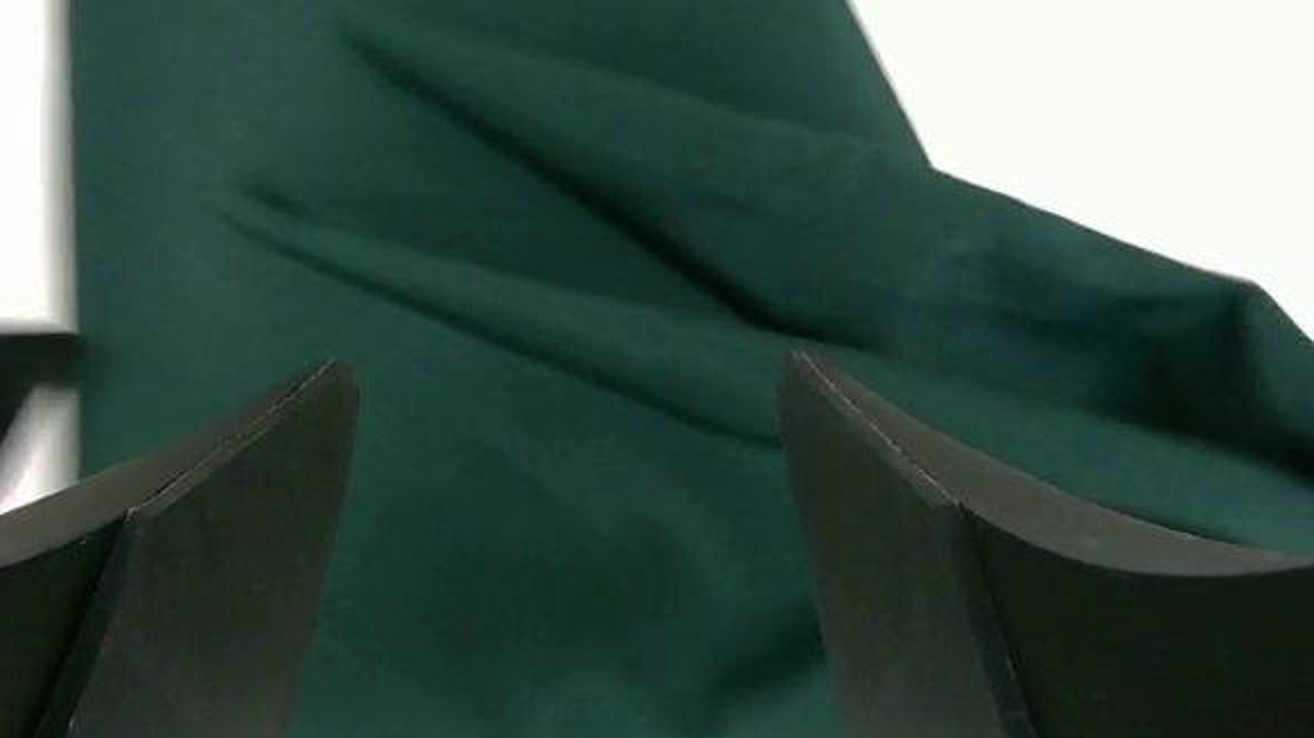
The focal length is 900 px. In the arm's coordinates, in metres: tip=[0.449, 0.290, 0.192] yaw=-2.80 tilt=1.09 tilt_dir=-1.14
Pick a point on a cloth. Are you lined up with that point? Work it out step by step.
Cloth: pixel (479, 457)
Spot straight below the gripper: (663, 410)
Error right in the image ≈ -0.062 m
Error up in the image ≈ -0.014 m
Image right, in the arm's axes = (cos(yaw), sin(yaw)) = (cos(-2.80), sin(-2.80)) = (-0.942, -0.335)
Image up, in the arm's axes = (-sin(yaw), cos(yaw)) = (0.335, -0.942)
Move = error right * image right + error up * image up = -0.062 * (-0.942, -0.335) + (-0.014) * (0.335, -0.942) = (0.054, 0.034) m
Goal = tip + move = (0.449, 0.290) + (0.054, 0.034) = (0.503, 0.324) m
Length of the move = sqrt(0.054^2 + 0.034^2) = 0.064 m
Lined up (within 0.02 m)? 0.064 >= 0.02, so no
